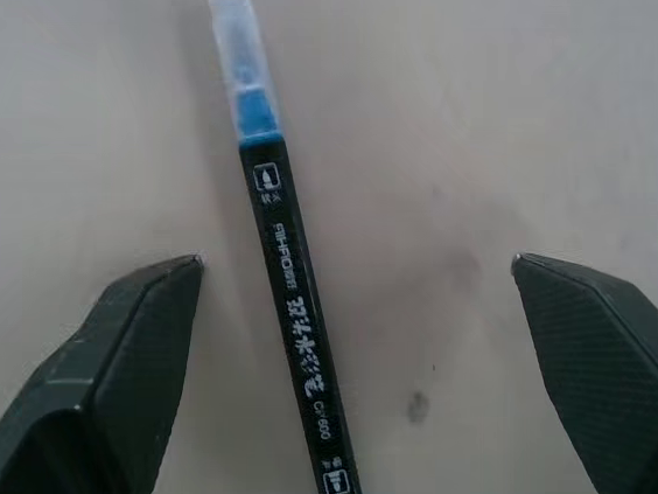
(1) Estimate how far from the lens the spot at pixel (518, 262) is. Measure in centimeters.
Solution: ~10.2 centimetres
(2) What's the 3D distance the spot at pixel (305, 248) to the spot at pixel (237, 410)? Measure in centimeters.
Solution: ~4.0 centimetres
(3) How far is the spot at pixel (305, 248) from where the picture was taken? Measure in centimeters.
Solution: ~10.0 centimetres
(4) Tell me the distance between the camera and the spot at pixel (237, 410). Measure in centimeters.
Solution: ~10.2 centimetres
